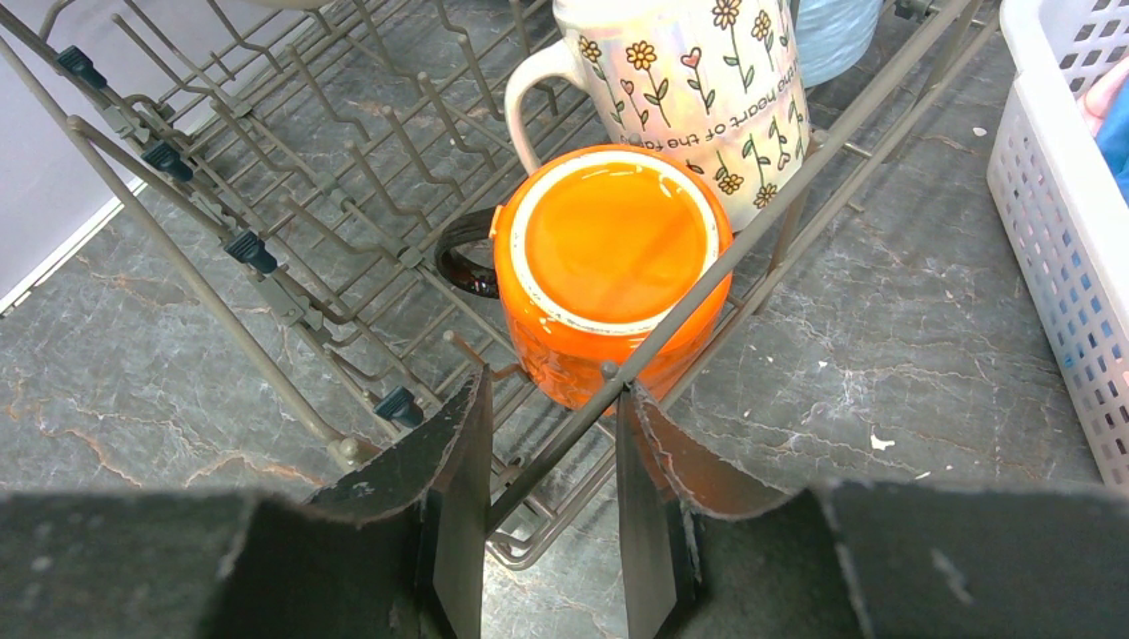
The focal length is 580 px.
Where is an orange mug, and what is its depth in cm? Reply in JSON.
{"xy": [609, 232], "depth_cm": 19.8}
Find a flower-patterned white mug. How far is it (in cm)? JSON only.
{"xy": [683, 65], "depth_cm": 21.5}
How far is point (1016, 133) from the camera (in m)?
0.27
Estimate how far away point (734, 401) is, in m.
0.30
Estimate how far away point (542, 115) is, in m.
0.39
